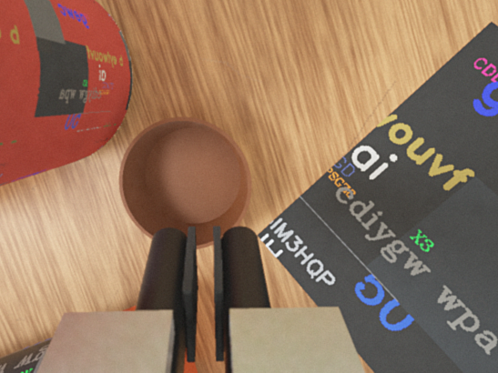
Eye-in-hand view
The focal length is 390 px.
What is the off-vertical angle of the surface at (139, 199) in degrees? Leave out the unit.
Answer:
15
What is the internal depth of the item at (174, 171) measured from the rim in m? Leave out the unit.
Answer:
0.016
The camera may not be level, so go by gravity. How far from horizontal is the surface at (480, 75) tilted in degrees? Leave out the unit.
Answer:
18
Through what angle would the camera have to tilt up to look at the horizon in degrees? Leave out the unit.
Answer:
77
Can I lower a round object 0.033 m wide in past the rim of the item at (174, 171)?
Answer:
yep
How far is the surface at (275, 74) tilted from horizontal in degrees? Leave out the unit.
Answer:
0
